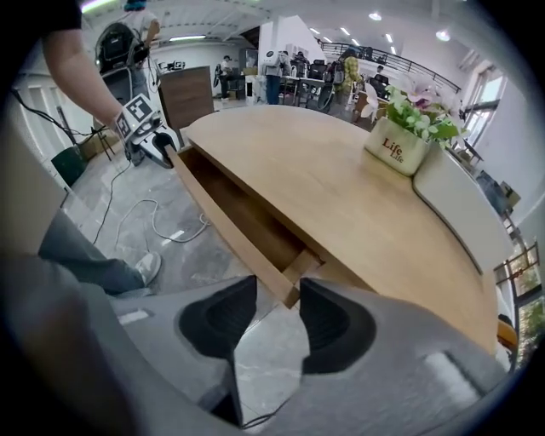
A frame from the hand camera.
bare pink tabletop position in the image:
Not in this picture
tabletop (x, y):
(341,179)
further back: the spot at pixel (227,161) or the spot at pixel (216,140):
spot at pixel (216,140)
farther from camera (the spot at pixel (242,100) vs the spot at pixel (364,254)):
spot at pixel (242,100)
